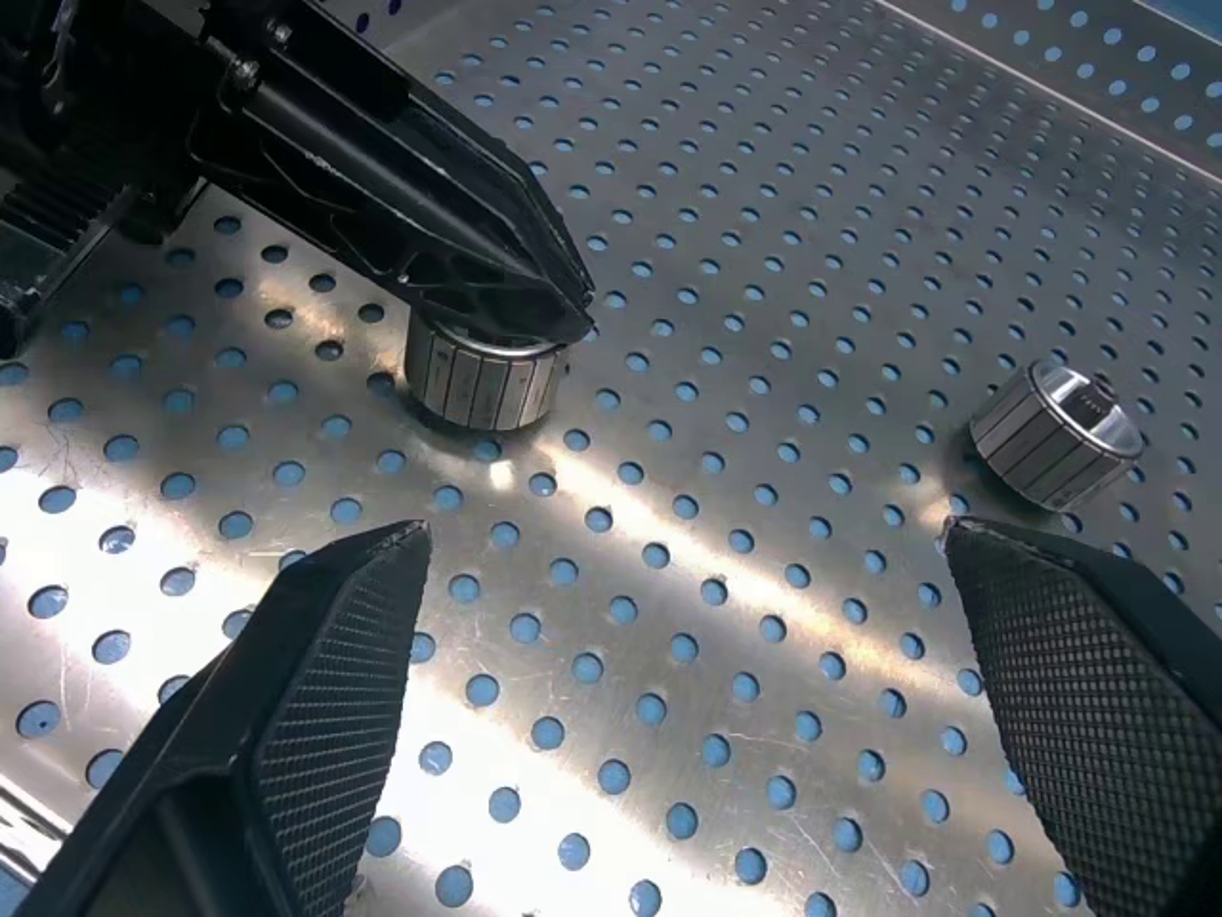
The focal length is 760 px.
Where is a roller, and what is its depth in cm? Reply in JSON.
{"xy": [484, 363], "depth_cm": 15.9}
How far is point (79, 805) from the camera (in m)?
0.13
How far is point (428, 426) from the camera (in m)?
0.18
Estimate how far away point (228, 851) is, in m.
0.06
